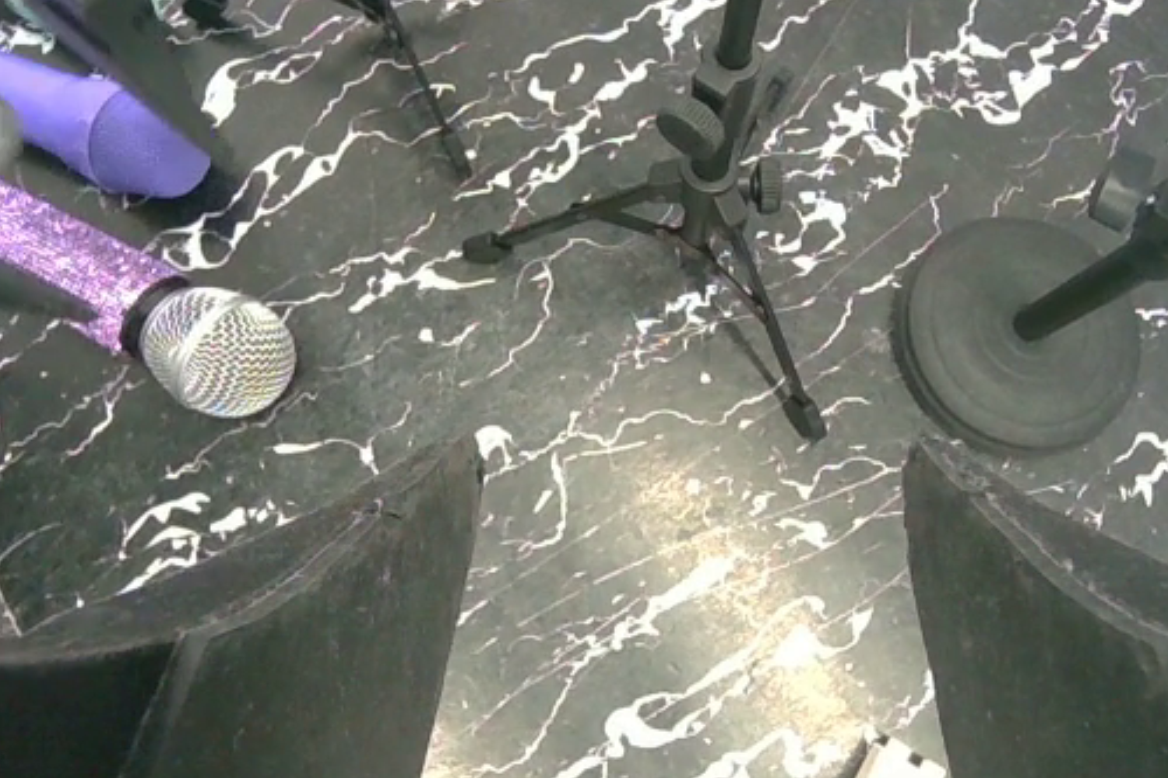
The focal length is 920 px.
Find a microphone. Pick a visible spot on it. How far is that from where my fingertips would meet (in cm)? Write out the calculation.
Where the fingertips would meet: at (688, 456), depth: about 14.9 cm
Microphone: at (220, 353), depth: about 35.5 cm
Forward = object depth - fingertip depth = 35.5 - 14.9 = 20.6 cm
Right of the fingertips: about -18.4 cm
Down from the fingertips: about -1.2 cm
Straight-line distance = sqrt(forward^2 + right^2 + down^2) = sqrt(20.6^2 + (-18.4)^2 + (-1.2)^2) = 27.6 cm
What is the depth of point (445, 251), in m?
0.42
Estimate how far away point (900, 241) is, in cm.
44.4
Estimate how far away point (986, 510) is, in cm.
10.8
